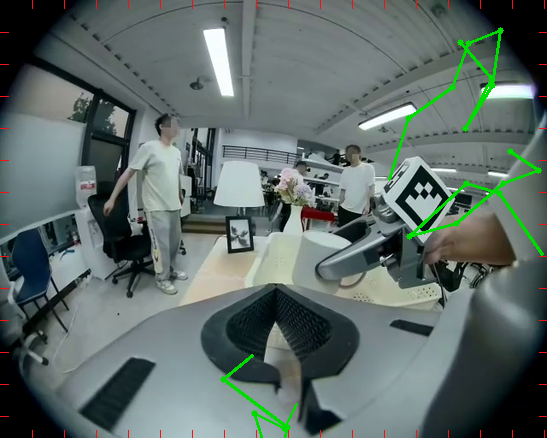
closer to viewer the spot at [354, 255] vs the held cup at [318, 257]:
The spot at [354, 255]
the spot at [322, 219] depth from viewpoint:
2.28 metres
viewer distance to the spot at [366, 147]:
3.34 metres
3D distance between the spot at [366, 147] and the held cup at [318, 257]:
4.95 metres
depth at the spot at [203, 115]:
2.52 metres
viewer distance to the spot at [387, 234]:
0.11 metres
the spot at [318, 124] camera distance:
2.75 metres
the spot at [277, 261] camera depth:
0.39 metres
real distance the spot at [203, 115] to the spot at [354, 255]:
4.08 metres
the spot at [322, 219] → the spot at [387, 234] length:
2.30 metres
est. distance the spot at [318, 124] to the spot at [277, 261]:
3.66 metres
